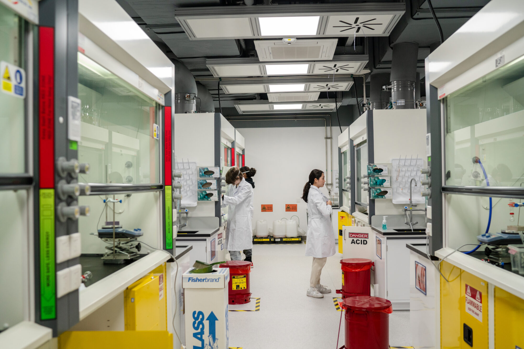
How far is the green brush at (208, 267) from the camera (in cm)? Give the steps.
Opposite edges: (195, 261), (225, 262)
Real span across the line of sight ≈ 23.4 cm
Span in pixels = √((225 - 195)² + (262 - 261)²) = 30 px
Focal length ≈ 360 px
Distance from the camera = focal length × real span / span in pixels = 360 × 23.4 / 30 = 280.8 cm
